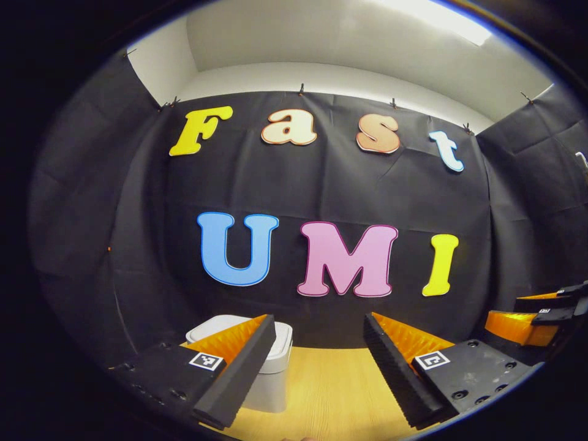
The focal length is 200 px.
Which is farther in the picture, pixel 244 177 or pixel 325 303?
pixel 244 177

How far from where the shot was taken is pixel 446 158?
675mm

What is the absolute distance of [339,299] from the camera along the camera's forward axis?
2.198 feet

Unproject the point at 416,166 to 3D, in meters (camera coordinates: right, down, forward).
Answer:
(0.512, -0.267, 0.685)

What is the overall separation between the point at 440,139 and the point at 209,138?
1.12m

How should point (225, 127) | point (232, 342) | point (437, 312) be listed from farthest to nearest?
point (225, 127)
point (437, 312)
point (232, 342)

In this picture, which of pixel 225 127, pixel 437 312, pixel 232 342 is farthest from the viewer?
pixel 225 127

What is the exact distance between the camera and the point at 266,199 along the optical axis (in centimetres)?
74.1

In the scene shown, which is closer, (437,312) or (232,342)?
(232,342)

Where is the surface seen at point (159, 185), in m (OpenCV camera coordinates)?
(-0.646, -0.188, 0.760)

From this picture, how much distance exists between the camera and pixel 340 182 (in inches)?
28.17

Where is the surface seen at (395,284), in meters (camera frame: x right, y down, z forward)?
(0.385, 0.282, 0.645)

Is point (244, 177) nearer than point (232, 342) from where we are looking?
No

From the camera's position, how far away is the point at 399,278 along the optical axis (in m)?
0.64

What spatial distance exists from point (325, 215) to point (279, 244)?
0.21 metres

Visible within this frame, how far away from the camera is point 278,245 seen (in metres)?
0.72

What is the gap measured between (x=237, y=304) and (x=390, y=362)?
77.6 centimetres

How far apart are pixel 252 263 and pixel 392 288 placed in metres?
0.55

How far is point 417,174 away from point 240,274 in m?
0.85

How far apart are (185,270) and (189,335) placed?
50.9 centimetres

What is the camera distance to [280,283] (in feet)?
2.31

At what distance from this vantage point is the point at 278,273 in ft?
2.33

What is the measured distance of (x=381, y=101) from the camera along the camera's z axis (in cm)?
83.3
